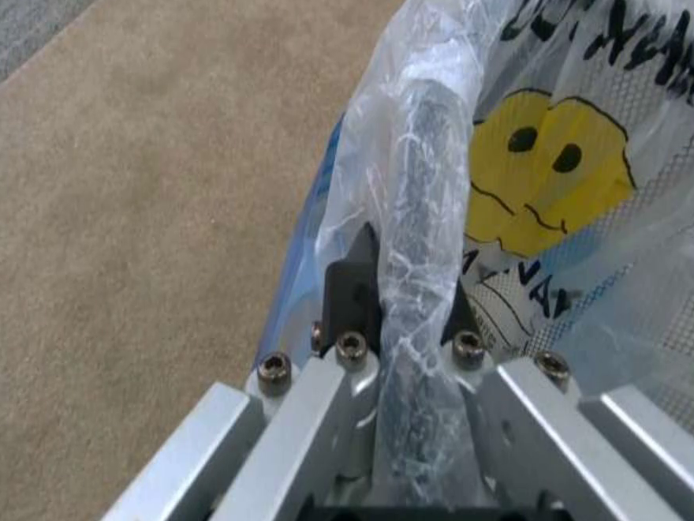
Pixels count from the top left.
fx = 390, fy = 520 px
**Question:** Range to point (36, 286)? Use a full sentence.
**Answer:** The distance from the camera to point (36, 286) is 43cm.

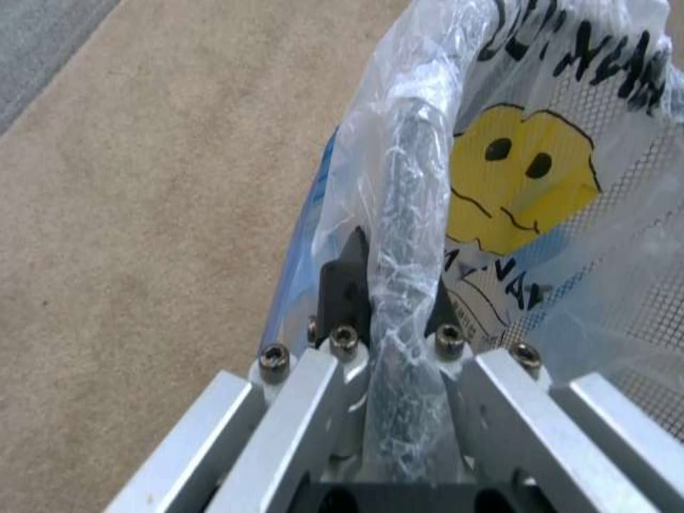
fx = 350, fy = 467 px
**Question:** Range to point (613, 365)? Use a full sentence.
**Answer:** The distance from the camera to point (613, 365) is 20cm.

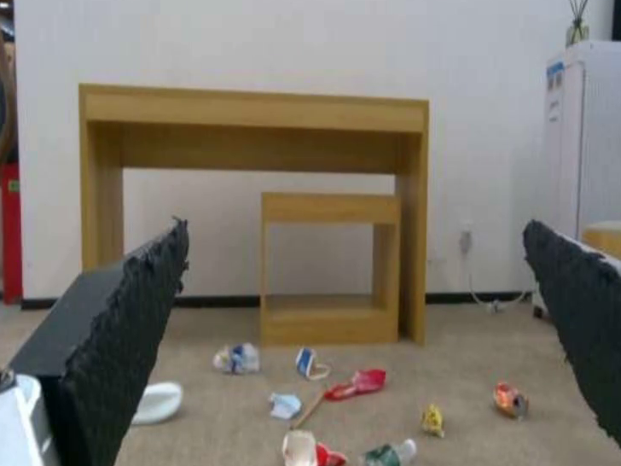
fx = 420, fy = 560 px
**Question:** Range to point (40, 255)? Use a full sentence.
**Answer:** The distance from the camera to point (40, 255) is 212cm.

